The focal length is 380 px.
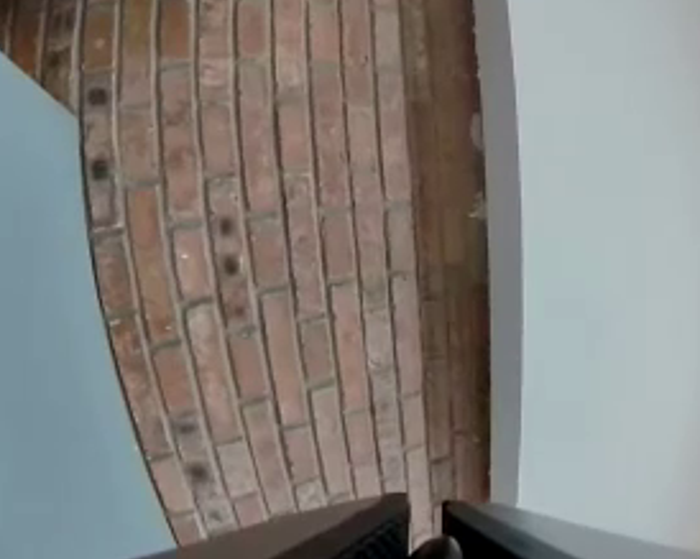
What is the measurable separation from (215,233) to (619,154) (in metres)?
0.807

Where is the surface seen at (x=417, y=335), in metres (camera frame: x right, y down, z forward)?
(0.132, 0.111, 0.748)

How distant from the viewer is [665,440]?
89.3 centimetres

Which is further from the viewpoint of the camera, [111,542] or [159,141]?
[159,141]

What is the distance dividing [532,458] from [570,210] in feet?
1.696

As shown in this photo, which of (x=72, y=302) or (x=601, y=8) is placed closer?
(x=72, y=302)

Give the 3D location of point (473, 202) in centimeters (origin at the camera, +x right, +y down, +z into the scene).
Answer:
(24.9, -16.1, 75.7)

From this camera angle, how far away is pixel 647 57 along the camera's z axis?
0.700m

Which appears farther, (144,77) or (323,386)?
(323,386)

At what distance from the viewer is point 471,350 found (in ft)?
2.592

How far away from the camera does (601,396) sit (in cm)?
74.7

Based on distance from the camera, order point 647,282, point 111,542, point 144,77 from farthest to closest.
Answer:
point 647,282
point 144,77
point 111,542

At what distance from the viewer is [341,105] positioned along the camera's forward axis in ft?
2.155

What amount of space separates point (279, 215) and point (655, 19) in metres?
1.038

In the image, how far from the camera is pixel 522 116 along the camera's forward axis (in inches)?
23.72

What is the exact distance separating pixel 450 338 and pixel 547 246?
0.893ft

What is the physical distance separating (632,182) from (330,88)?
66.5cm

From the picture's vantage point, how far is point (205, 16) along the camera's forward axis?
0.571 m

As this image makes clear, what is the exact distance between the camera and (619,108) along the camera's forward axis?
67.7 centimetres

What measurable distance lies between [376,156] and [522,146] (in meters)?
0.257

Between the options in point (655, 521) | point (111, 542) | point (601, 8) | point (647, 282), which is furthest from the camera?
point (655, 521)

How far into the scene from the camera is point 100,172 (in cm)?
55.2

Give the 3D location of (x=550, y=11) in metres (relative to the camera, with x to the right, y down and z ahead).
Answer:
(0.358, -0.526, 0.601)
